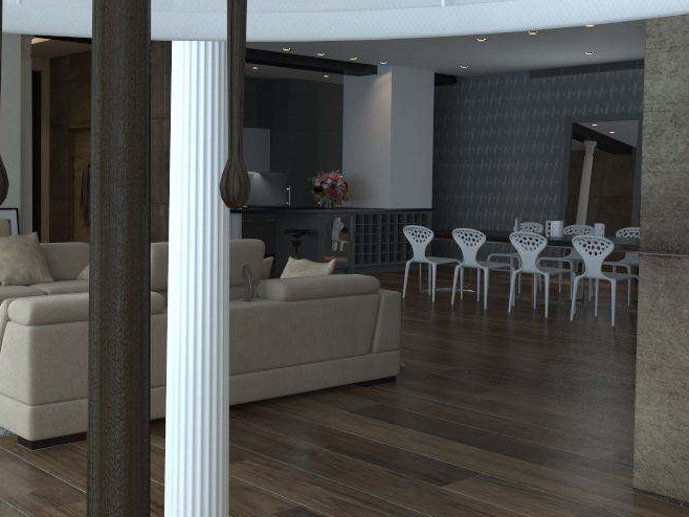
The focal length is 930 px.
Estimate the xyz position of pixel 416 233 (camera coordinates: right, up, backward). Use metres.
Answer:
(0.79, 0.28, -10.40)

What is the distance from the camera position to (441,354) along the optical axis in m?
7.12

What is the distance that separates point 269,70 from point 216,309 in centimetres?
1178

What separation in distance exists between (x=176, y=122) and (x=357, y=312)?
10.9 ft

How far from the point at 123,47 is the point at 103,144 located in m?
0.03

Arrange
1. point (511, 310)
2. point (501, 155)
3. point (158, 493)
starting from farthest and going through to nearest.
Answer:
point (501, 155) → point (511, 310) → point (158, 493)

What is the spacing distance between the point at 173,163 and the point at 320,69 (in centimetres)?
1068

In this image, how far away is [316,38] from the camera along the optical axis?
23.1 inches

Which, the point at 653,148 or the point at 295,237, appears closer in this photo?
the point at 653,148

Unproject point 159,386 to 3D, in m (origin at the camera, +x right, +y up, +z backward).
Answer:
(-0.96, -0.66, -4.79)

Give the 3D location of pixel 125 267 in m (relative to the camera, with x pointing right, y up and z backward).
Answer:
(-0.06, 0.00, -0.25)

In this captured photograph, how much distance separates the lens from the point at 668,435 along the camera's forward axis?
3889mm

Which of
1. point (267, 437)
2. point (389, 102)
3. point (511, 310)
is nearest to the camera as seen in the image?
point (267, 437)

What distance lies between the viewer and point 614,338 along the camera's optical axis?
807 centimetres

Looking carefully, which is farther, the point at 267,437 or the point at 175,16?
the point at 267,437

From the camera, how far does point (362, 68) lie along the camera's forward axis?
13298 mm

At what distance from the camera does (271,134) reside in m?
15.3

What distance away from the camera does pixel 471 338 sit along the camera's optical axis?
7886mm

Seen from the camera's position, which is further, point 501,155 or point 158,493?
point 501,155

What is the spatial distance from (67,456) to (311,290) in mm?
1791

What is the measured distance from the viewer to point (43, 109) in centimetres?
1267

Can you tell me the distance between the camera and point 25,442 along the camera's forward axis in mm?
4361

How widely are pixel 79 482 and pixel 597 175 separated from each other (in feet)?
34.2
